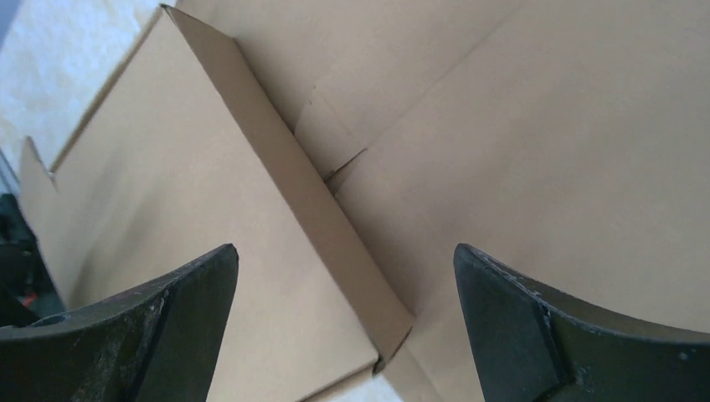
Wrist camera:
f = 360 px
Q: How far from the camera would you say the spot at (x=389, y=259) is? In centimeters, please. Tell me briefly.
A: The spot at (x=389, y=259) has a depth from the camera of 24.8 centimeters.
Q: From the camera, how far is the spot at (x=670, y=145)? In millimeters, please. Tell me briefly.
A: The spot at (x=670, y=145) sits 180 millimeters from the camera.
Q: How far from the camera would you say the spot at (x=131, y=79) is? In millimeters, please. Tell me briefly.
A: Measured from the camera, the spot at (x=131, y=79) is 250 millimeters away.
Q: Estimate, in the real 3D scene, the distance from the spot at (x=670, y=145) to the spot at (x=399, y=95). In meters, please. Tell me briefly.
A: Taking depth into account, the spot at (x=670, y=145) and the spot at (x=399, y=95) are 0.147 meters apart.
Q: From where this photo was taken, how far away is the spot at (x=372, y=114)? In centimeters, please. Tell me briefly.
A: The distance between the lens and the spot at (x=372, y=114) is 24.5 centimeters.
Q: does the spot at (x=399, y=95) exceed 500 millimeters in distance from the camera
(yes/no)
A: no
